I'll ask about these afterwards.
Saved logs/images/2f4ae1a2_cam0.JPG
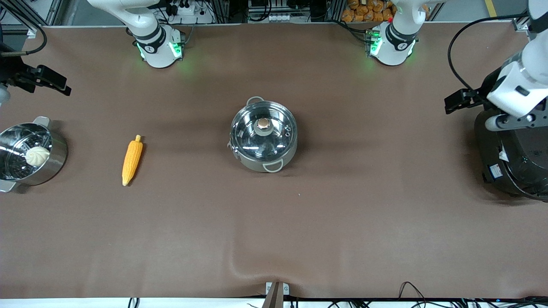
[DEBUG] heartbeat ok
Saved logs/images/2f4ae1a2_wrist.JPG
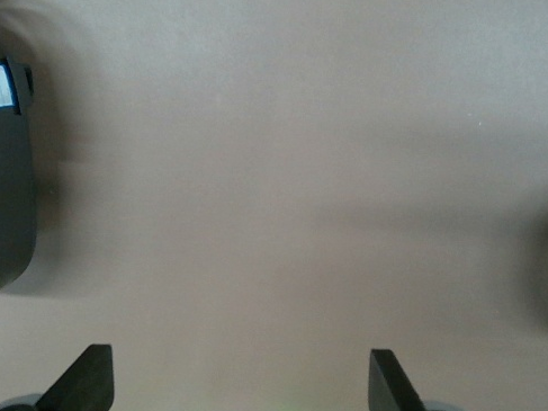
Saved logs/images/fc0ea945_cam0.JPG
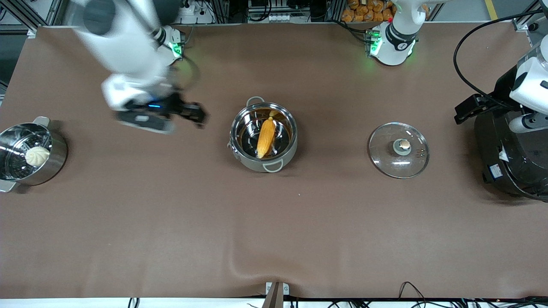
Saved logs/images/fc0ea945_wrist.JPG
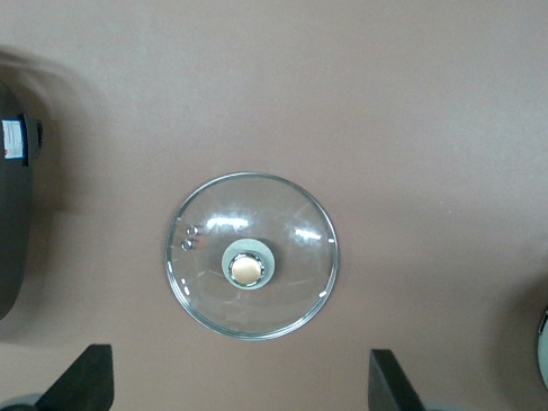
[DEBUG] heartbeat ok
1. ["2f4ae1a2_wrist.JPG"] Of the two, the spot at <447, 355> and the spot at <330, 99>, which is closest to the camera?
the spot at <330, 99>
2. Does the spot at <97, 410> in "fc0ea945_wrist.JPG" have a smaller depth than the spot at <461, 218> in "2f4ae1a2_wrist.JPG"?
yes
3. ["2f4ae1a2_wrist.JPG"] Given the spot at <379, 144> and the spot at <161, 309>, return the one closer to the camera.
the spot at <379, 144>
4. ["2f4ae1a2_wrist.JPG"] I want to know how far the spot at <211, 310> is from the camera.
about 63.9cm
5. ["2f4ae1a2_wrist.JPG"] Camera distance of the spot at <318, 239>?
about 59.9cm
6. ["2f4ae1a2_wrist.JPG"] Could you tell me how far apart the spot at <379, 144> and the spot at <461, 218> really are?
about 14.9cm
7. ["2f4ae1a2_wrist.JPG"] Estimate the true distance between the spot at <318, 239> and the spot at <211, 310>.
about 19.1cm
